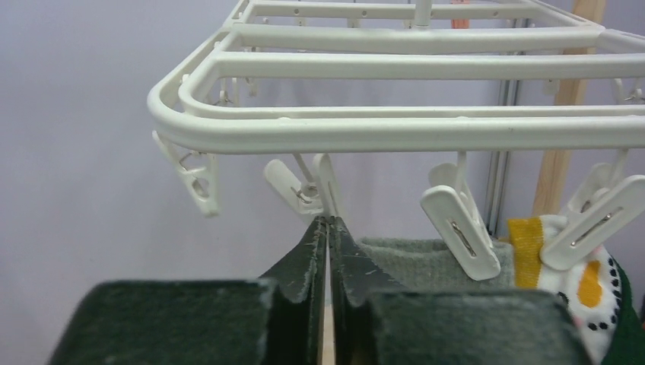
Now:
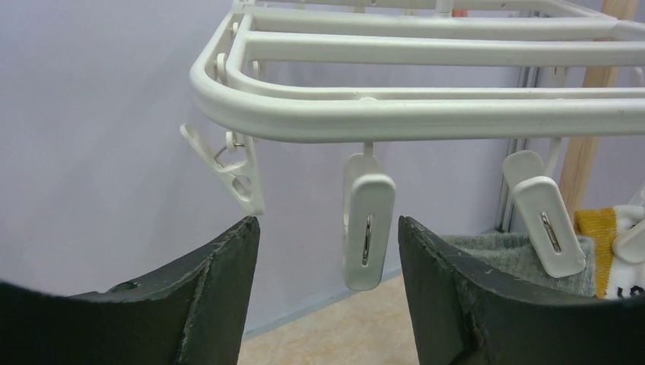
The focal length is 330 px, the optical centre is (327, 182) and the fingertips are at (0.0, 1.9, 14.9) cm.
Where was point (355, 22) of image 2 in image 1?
[331, 37]
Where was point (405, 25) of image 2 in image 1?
[379, 39]
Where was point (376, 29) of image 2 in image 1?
[353, 45]
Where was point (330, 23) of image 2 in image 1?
[309, 39]
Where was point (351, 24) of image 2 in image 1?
[328, 39]
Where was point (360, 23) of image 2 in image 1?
[336, 38]
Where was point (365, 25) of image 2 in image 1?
[340, 40]
